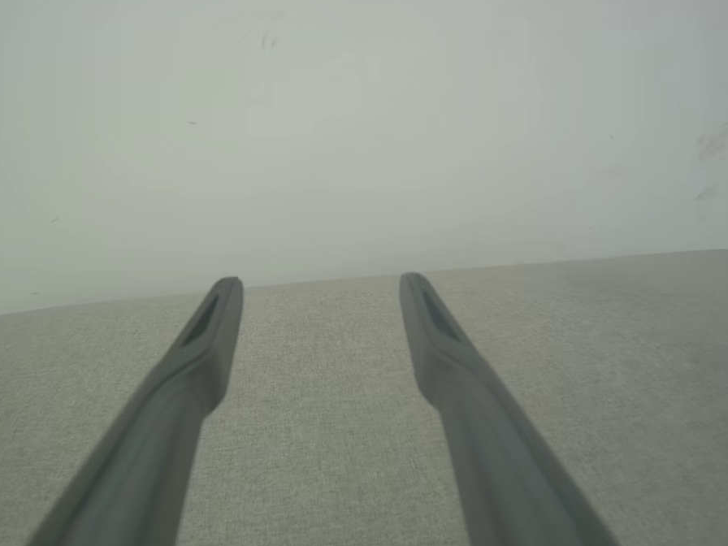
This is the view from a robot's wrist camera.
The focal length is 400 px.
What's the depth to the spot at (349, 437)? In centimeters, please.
25.5 centimeters.

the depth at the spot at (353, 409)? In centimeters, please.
27.5 centimeters.

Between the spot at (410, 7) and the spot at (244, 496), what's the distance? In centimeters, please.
55.0 centimeters.

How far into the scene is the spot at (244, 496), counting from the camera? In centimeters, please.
22.0 centimeters.

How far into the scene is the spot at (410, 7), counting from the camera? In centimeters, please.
49.0 centimeters.

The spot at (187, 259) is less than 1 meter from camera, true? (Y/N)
Y.

